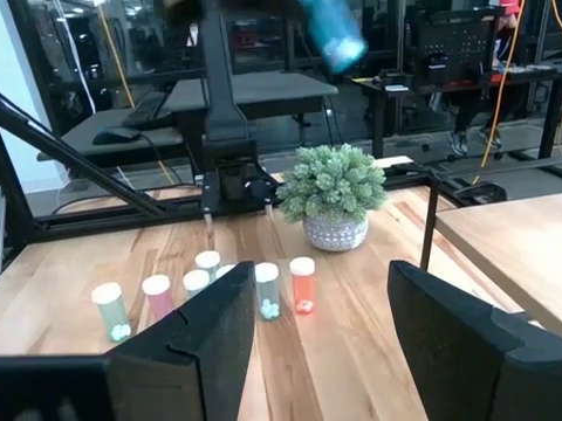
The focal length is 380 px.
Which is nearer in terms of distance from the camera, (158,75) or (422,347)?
(422,347)

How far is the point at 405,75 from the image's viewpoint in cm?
235.3

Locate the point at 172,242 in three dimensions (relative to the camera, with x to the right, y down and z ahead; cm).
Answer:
(-17.2, 5.1, 60.9)

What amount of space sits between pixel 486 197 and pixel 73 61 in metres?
3.50

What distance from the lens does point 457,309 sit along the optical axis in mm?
73

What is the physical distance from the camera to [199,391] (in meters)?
0.06

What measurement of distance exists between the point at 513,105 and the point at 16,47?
12.118 ft

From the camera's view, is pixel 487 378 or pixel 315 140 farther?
pixel 315 140

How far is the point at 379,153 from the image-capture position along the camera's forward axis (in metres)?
2.69

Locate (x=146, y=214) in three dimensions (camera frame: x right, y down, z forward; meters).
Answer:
(-0.231, 0.007, 0.664)

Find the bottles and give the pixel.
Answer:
(260,291)

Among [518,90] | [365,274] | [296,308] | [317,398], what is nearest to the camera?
[317,398]

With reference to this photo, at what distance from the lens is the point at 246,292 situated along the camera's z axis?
0.291 feet

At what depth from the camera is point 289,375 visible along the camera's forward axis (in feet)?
1.15

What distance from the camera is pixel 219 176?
670 millimetres

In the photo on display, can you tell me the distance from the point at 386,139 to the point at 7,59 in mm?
3227

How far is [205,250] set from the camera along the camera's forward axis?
1.891 ft

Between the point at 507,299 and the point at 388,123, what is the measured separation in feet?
11.26
